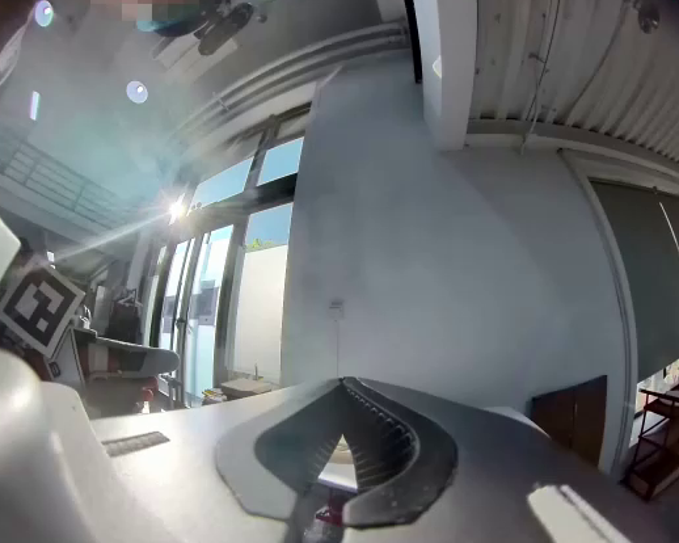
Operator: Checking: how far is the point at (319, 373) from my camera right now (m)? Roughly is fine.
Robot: about 1.1 meters
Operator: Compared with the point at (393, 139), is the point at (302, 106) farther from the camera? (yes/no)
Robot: yes
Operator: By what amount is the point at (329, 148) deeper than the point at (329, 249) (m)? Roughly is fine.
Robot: about 0.3 meters
